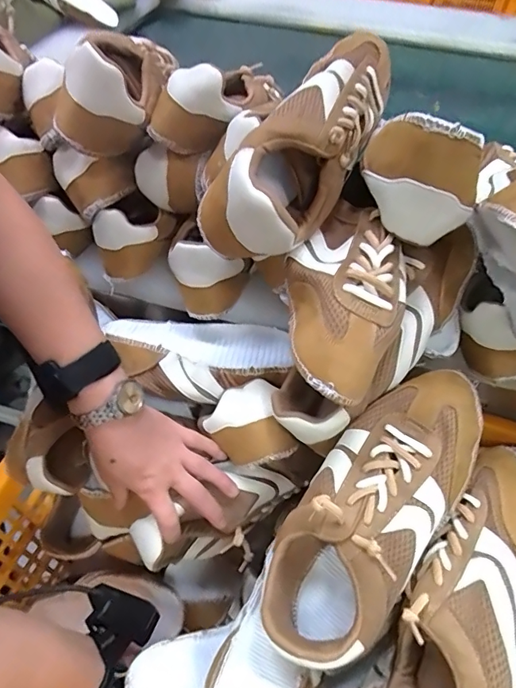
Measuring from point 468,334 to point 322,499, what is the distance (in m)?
0.234

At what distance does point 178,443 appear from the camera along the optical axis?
0.418 meters

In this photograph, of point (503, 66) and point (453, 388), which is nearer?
point (453, 388)

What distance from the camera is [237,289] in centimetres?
47.6

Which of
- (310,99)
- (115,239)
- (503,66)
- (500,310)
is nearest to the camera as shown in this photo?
(310,99)

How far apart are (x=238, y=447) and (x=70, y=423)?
0.165 meters

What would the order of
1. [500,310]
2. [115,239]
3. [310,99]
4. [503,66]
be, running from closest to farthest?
[310,99], [500,310], [115,239], [503,66]

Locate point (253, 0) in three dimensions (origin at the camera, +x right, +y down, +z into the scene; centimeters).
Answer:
(-1.2, -91.8, 118.5)

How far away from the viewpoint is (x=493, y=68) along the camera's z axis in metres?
1.121

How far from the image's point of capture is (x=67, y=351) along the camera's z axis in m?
0.354

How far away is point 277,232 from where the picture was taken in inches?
12.43

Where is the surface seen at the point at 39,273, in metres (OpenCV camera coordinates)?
(-0.165, -0.054, 0.336)

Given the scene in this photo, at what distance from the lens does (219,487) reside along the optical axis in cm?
42.5

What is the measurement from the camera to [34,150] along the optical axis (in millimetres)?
460

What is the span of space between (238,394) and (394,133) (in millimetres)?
257

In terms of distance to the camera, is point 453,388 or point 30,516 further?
point 30,516

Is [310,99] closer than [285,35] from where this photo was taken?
Yes

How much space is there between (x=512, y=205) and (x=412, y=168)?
7.2 cm

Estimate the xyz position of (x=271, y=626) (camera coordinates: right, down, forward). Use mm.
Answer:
(9, 193, 304)

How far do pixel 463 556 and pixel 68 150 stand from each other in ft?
1.663

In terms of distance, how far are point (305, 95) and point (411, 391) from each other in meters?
0.243

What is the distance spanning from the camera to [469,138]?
0.298 m

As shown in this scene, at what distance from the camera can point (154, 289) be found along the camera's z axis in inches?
20.28
